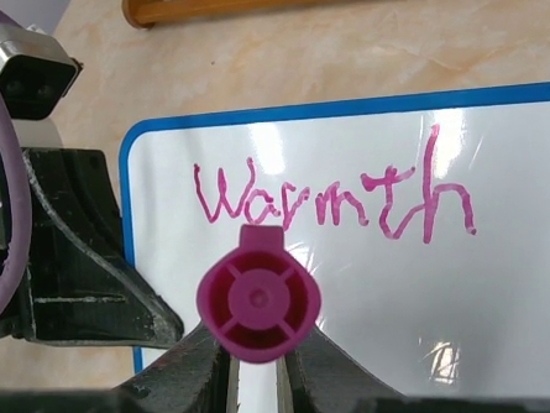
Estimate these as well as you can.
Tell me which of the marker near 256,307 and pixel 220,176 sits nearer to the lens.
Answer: the marker near 256,307
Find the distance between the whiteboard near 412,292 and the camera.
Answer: 17.1 centimeters
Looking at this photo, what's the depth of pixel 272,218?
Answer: 19.9 centimeters
